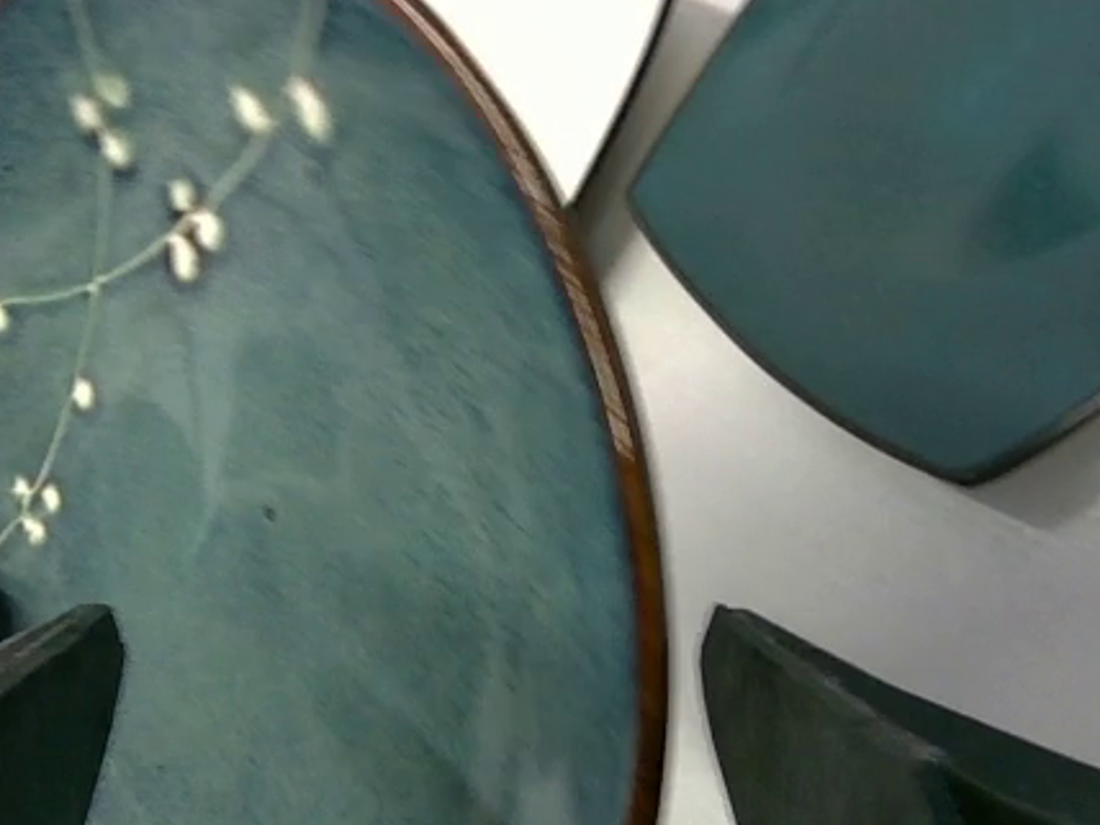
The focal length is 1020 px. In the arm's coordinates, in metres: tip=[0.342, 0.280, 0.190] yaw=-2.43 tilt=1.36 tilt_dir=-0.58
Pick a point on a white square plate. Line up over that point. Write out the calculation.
White square plate: pixel (530, 14)
Spot straight below the gripper: (942, 720)
Gap right in the picture ≈ -0.107 m
Gap up in the picture ≈ 0.301 m
Picture right, in the arm's axes = (cos(yaw), sin(yaw)) = (cos(-2.43), sin(-2.43)) = (-0.757, -0.653)
Picture up, in the arm's axes = (-sin(yaw), cos(yaw)) = (0.653, -0.757)
Move = gap right × picture right + gap up × picture up = -0.107 × (-0.757, -0.653) + 0.301 × (0.653, -0.757) = (0.278, -0.158) m
New position = tip + move = (0.342, 0.280) + (0.278, -0.158) = (0.620, 0.122) m
Distance to move = √(0.278² + (-0.158)²) = 0.320 m
Lined up to begin with (within 0.02 m)? 0.320 ≥ 0.02, so no
